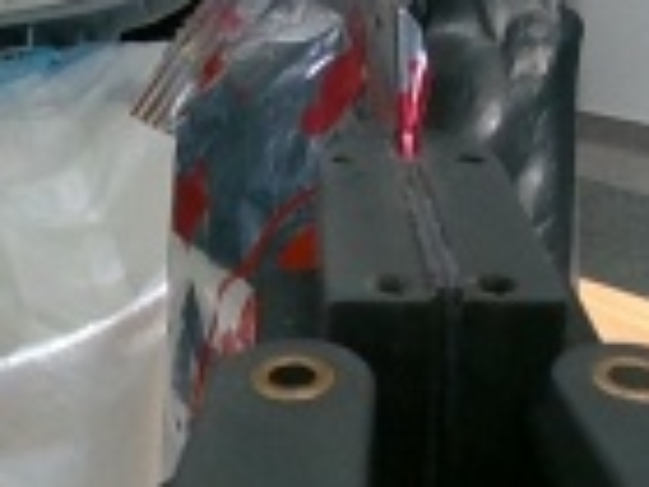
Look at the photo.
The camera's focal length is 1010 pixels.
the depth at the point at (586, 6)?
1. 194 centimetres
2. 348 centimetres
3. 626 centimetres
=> 1
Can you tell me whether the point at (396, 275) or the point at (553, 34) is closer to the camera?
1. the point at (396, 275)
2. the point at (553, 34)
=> 1
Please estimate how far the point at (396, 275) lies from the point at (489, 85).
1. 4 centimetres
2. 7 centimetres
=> 2
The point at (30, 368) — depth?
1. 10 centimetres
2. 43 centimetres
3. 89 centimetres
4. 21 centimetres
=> 4
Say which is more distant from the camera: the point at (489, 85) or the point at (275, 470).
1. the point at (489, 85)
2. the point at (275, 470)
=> 1
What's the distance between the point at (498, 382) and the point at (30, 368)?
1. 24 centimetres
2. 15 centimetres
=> 2
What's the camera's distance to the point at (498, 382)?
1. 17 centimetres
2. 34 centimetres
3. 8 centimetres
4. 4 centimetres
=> 3
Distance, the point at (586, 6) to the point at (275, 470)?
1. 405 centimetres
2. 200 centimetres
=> 2
